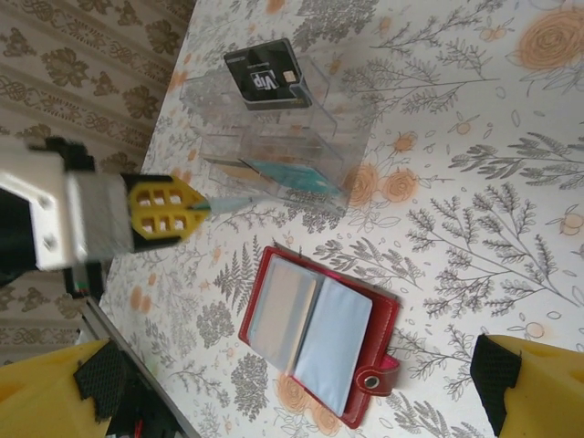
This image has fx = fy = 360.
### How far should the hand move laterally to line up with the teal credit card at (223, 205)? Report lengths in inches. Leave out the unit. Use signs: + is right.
-2.5

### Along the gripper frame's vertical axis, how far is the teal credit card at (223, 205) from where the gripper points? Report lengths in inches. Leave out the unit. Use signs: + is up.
-2.1

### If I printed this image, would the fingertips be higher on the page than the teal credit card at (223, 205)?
No

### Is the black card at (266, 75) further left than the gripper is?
Yes

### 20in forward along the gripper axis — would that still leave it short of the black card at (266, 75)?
No

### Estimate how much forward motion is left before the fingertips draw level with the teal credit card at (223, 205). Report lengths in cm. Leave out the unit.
22.4

